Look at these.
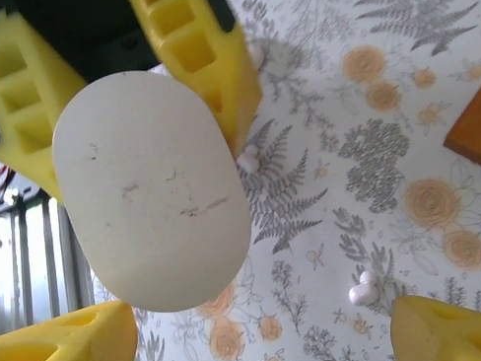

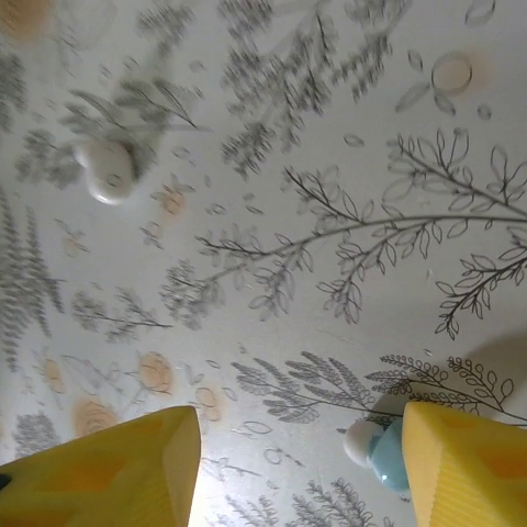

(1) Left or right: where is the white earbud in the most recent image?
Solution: Left.
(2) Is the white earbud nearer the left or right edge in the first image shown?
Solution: Right.
